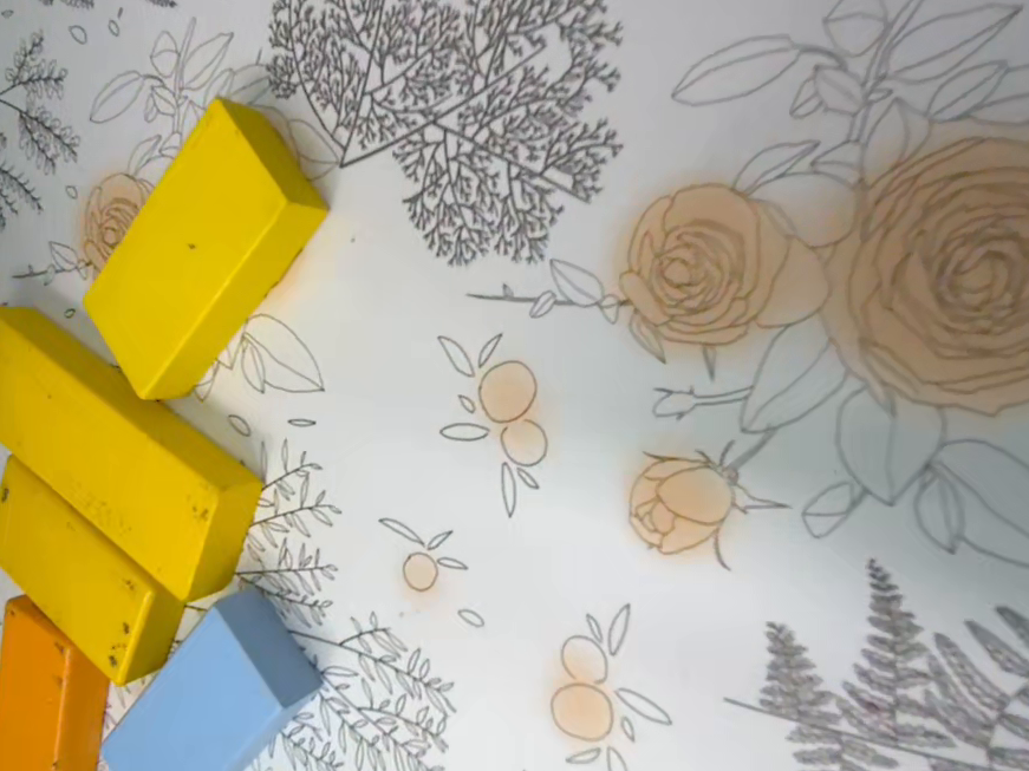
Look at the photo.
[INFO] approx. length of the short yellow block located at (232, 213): 2.5 inches
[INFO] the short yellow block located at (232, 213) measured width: 1.3 inches
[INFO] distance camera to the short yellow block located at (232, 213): 6.6 inches
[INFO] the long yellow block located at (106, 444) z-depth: 7.5 inches
